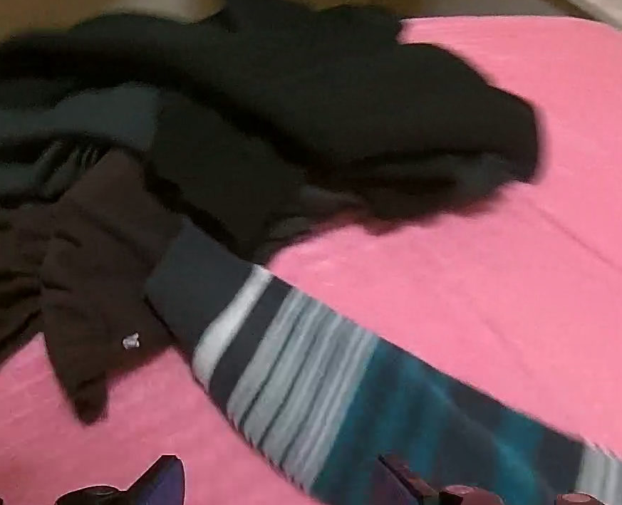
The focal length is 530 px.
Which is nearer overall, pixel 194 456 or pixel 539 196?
pixel 194 456

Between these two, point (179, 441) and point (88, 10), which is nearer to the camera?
point (179, 441)

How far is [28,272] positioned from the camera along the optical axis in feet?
0.96

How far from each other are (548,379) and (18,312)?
1.073 ft

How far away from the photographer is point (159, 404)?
263mm

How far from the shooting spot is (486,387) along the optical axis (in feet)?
0.99

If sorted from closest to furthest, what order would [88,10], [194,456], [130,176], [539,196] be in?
[194,456] < [130,176] < [539,196] < [88,10]

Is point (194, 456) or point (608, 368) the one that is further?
point (608, 368)

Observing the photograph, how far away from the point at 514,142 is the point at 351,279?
0.18 m

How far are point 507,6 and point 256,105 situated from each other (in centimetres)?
154.1

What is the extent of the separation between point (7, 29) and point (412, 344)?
4.731 ft

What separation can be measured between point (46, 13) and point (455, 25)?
45.44 inches

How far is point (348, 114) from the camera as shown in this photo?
0.35 m

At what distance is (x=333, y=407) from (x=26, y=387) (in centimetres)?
16.8

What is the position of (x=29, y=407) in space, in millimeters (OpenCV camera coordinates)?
(-150, 78, 249)

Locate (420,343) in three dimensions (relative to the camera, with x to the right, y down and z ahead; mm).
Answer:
(66, 54, 315)

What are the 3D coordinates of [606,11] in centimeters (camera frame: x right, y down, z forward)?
(80.1, -68.8, 119.4)

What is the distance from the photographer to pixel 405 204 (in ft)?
1.23

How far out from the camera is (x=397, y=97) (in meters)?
0.37

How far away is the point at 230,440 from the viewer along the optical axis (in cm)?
25.8

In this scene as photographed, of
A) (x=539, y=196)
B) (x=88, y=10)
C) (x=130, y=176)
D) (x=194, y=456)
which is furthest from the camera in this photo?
(x=88, y=10)

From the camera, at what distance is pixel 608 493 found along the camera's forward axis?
249 millimetres

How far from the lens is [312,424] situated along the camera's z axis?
0.26 metres
